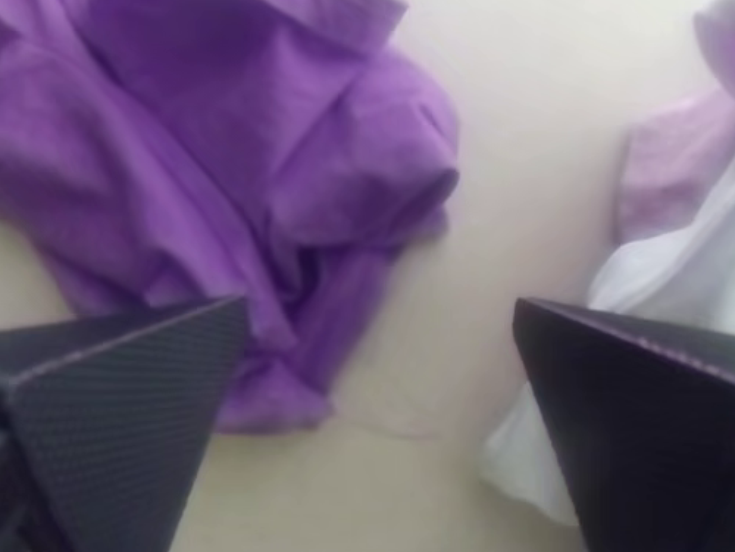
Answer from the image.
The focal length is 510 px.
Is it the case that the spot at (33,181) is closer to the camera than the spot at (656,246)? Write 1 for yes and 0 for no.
0
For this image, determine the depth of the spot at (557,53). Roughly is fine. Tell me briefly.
Roughly 19 centimeters.
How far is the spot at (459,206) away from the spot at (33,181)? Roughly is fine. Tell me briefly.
Just about 18 centimeters.
